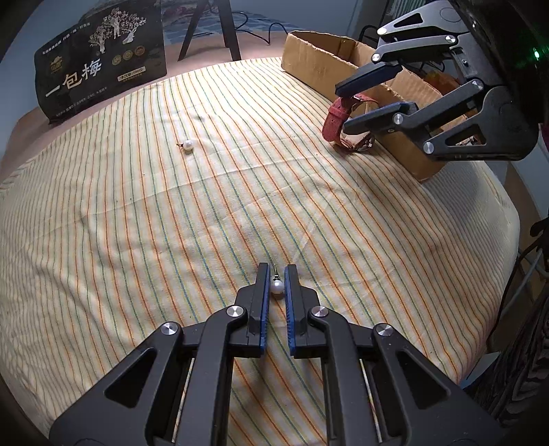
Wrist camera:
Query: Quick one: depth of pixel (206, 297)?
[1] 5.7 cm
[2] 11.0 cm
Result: [2]
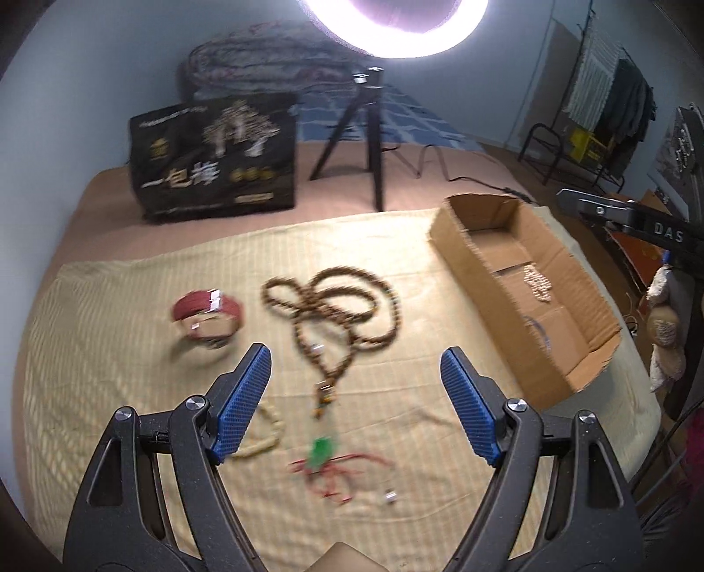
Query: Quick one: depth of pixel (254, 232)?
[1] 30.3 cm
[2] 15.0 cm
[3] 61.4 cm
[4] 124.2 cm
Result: [1]
